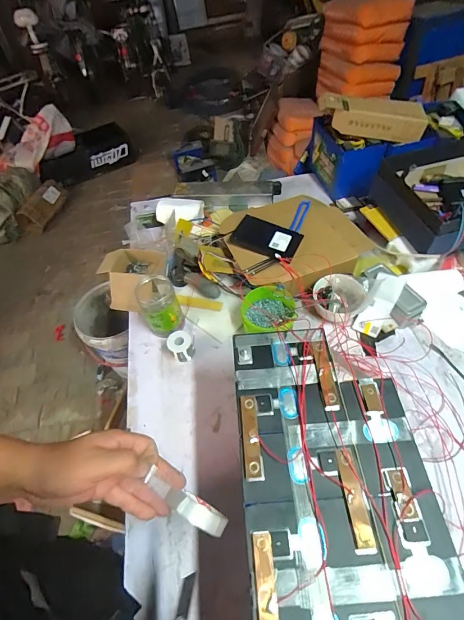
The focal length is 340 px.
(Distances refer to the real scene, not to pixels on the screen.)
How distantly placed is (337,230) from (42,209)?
213.1 cm

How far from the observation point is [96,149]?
2.546 metres

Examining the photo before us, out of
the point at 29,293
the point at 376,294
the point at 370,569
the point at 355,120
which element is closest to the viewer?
the point at 370,569

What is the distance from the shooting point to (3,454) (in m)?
0.338

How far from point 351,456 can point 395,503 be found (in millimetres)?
66

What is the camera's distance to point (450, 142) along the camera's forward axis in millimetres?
901

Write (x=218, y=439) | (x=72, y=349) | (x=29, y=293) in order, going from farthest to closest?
(x=29, y=293) > (x=72, y=349) > (x=218, y=439)

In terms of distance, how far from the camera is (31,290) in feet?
6.928

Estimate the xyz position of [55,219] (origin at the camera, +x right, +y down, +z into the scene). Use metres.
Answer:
(-1.210, -0.623, 2.349)

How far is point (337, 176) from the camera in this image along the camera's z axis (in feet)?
3.325

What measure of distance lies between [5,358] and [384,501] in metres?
2.032

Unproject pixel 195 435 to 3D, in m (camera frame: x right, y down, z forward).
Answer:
(-0.072, 0.250, 0.683)

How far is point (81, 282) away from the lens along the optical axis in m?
2.027

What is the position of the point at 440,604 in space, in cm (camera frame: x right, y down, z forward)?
(21.2, 29.9, 34.7)

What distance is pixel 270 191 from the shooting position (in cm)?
105.2

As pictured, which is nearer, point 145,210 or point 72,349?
point 145,210

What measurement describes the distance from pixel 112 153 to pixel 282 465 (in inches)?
103.70

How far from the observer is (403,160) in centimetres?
86.6

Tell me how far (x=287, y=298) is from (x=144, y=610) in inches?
22.91

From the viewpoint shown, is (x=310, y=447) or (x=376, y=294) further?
(x=376, y=294)

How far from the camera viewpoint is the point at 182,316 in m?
0.827

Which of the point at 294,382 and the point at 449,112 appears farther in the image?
the point at 449,112

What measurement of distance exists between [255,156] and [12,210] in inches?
65.83
